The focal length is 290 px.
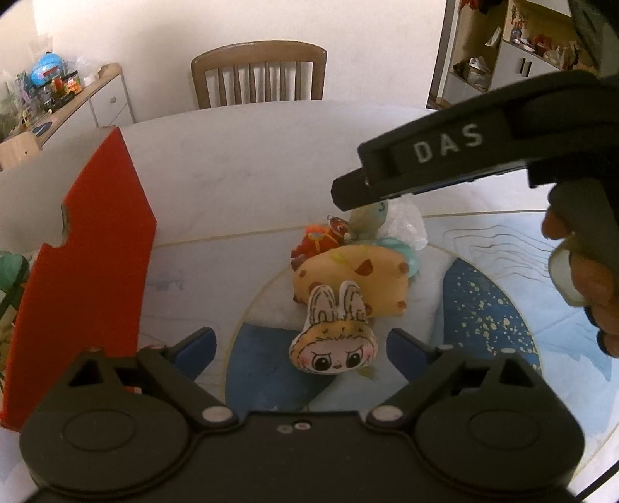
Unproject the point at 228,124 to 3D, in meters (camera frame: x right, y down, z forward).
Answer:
(-0.106, -0.198, 0.362)

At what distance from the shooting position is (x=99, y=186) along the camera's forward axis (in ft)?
0.46

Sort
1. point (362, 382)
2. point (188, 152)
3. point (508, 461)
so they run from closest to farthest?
point (508, 461), point (362, 382), point (188, 152)

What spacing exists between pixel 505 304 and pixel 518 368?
6.45 inches

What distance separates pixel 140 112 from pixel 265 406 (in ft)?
3.71

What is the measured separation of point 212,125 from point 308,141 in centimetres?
14.4

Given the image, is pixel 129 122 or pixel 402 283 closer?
pixel 402 283

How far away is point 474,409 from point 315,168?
0.28m

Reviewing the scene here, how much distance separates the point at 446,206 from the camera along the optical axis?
1.002 feet

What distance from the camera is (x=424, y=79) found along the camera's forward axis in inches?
37.19

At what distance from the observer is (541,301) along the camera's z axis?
0.741 ft

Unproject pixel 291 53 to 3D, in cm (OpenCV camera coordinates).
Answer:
(-3.9, -65.9, 72.2)

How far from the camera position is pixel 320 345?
151mm

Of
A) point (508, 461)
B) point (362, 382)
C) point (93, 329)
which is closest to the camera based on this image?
point (508, 461)

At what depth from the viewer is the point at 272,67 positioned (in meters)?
0.79

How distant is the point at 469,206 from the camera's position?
1.003ft

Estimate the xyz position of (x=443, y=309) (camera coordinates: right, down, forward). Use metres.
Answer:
(0.105, 0.034, 0.198)

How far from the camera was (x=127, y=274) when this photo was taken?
0.17 meters

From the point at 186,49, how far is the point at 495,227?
1.02m

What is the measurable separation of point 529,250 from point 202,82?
0.93 meters

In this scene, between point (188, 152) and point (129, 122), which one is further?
point (129, 122)

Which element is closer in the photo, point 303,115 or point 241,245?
point 241,245

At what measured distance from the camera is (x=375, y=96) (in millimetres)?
994
